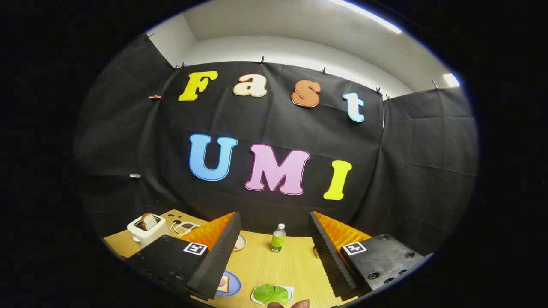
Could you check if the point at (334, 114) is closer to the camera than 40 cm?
no

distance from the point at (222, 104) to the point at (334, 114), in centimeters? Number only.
74

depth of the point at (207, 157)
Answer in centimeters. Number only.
81

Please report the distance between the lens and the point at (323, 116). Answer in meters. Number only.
0.84

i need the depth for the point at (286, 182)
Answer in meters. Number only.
0.82

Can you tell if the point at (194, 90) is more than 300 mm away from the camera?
yes

